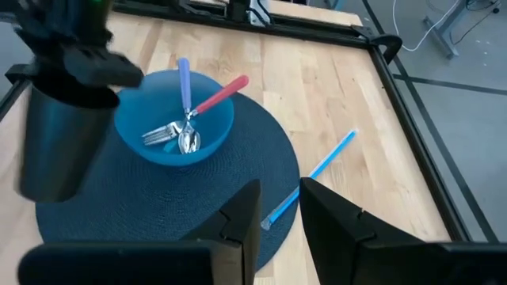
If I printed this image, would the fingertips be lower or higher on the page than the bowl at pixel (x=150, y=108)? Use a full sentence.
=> The fingertips are lower in the image.
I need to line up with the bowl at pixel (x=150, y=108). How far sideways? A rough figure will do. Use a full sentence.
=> The lateral move that lines the hand up with the bowl at pixel (x=150, y=108) is 18cm to the left.
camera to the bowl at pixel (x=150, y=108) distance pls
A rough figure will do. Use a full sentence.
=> Seen from the camera, the bowl at pixel (x=150, y=108) lies at a depth of 42cm.
